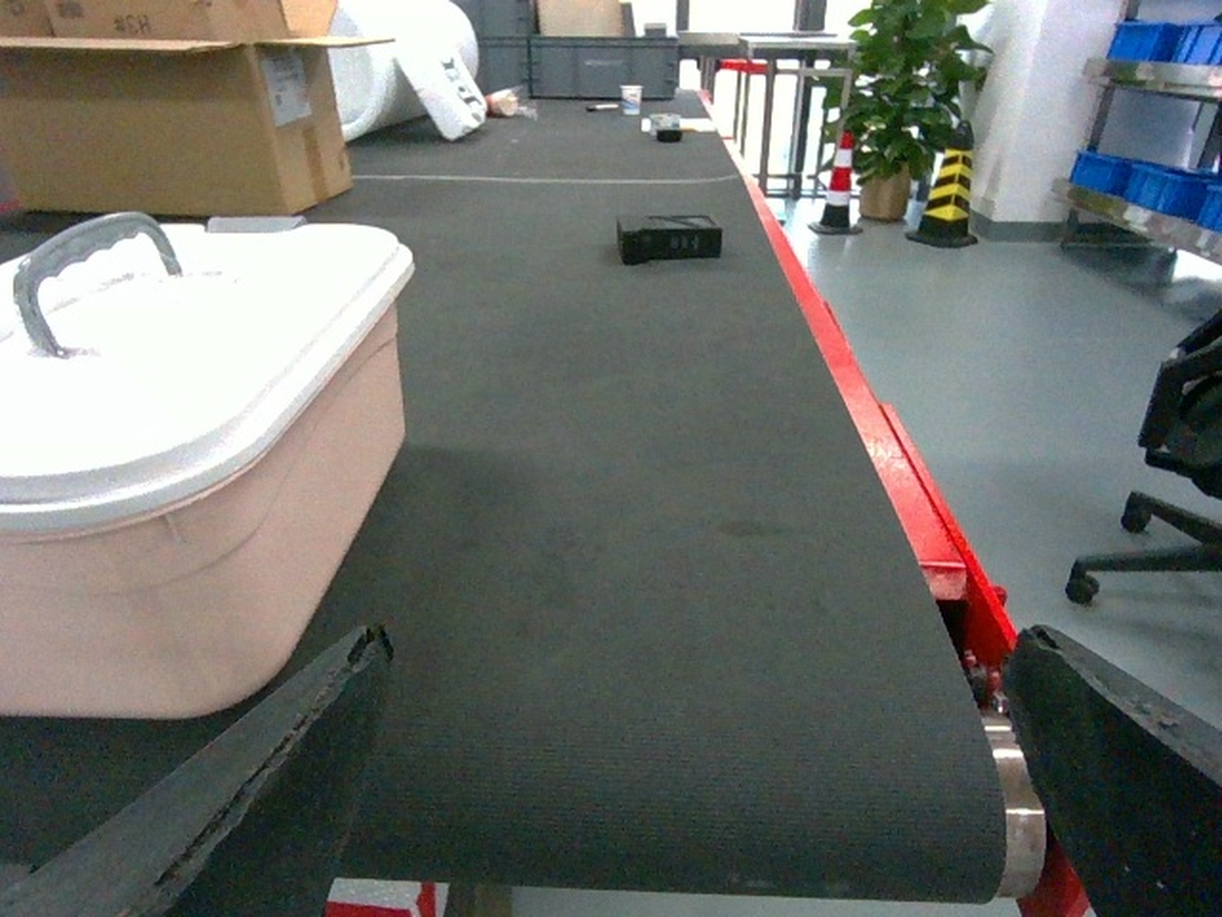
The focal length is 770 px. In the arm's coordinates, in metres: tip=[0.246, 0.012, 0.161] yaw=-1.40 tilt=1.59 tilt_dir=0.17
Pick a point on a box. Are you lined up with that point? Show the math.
Box: pixel (182, 595)
Going straight down, the gripper lands: below the picture
Gap right in the picture ≈ -0.186 m
Gap up in the picture ≈ 0.162 m
Picture right, in the arm's axes = (cos(yaw), sin(yaw)) = (cos(-1.40), sin(-1.40)) = (0.170, -0.985)
Picture up, in the arm's axes = (-sin(yaw), cos(yaw)) = (0.985, 0.170)
Move = gap right × picture right + gap up × picture up = -0.186 × (0.170, -0.985) + 0.162 × (0.985, 0.170) = (0.128, 0.211) m
Target = tip + move = (0.246, 0.012) + (0.128, 0.211) = (0.374, 0.223) m
Length of the move = √(0.128² + 0.211²) = 0.247 m
Lined up (within 0.02 m)? 0.247 ≥ 0.02, so no
